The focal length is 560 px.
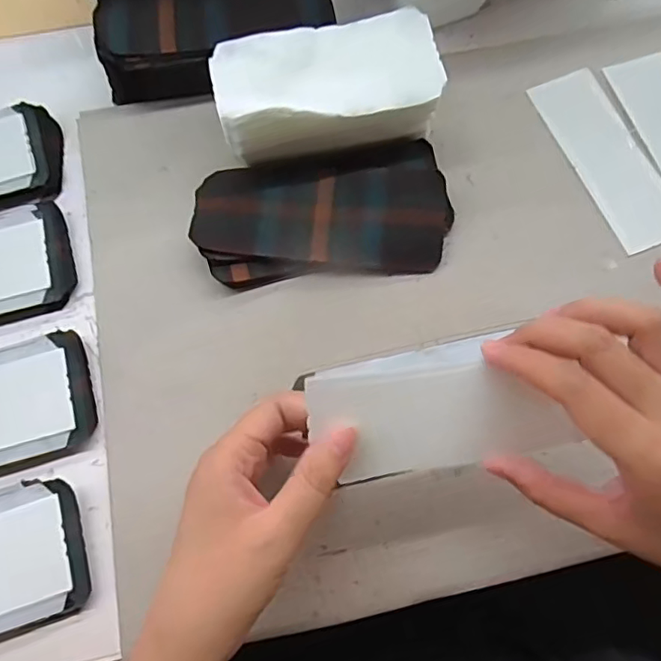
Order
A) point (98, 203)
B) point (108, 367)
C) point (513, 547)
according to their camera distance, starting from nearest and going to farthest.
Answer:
point (513, 547)
point (108, 367)
point (98, 203)

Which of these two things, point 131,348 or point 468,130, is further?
point 468,130

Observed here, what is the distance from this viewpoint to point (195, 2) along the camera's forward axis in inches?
15.92

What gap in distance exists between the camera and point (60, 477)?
0.33 meters

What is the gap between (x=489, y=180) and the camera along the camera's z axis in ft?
1.30

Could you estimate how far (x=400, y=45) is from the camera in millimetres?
363

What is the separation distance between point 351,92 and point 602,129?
19.2 centimetres

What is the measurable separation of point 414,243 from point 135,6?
265 millimetres

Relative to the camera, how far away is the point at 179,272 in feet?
1.23

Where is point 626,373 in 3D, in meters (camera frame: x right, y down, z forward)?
(0.126, 0.018, 0.241)

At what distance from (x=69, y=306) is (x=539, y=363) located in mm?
294

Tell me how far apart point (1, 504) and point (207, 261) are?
18.3 cm

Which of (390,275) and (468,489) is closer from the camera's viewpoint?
(468,489)

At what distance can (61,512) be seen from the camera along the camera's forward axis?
321mm

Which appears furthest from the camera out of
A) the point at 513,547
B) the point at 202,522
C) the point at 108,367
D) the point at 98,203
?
the point at 98,203

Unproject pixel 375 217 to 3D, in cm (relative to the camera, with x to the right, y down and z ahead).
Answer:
(3.0, -7.6, 37.6)

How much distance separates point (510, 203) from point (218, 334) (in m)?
0.22

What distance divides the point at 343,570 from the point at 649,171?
1.109 feet

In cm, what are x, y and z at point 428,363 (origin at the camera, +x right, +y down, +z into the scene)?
(6.0, 2.0, 34.8)

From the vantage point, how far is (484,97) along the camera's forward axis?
42.0 centimetres

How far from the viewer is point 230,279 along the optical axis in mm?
370

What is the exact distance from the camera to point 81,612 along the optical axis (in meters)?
0.31
